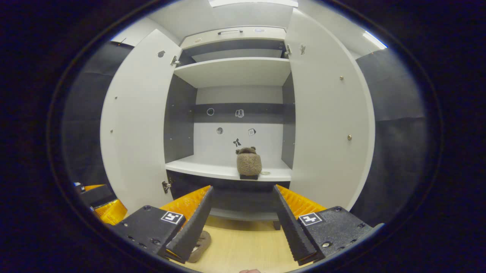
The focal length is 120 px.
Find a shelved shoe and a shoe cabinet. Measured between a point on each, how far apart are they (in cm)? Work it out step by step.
Shelved shoe: pixel (248, 163), depth ~ 31.9 cm
Shoe cabinet: pixel (235, 72), depth ~ 44.9 cm
Offset across the image ~ 40.4 cm
Depth offset = 44.9 - 31.9 = 13.0 cm
Straight-line distance = sqrt(offset across the image**2 + depth offset**2) = sqrt(40.4**2 + 13.0**2) = 42.4 cm
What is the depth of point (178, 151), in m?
0.512
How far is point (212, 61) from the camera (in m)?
0.361
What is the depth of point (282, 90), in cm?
57.3
